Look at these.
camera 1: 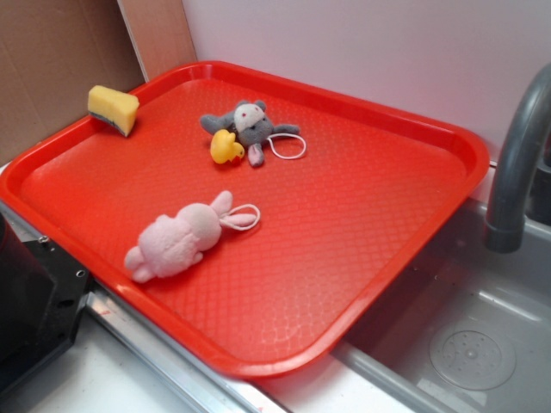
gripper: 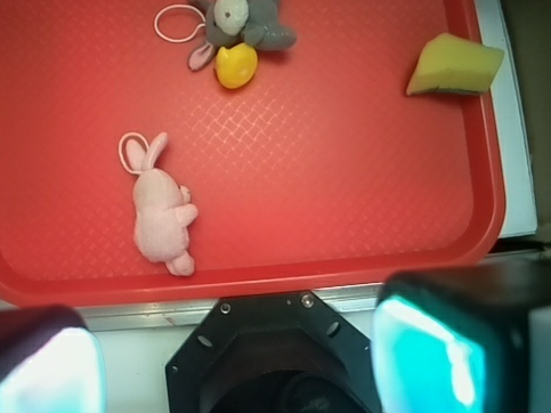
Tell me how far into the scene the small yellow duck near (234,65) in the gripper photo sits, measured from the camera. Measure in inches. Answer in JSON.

{"value_in": 11.1}

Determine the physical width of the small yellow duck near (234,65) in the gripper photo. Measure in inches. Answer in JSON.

{"value_in": 1.3}

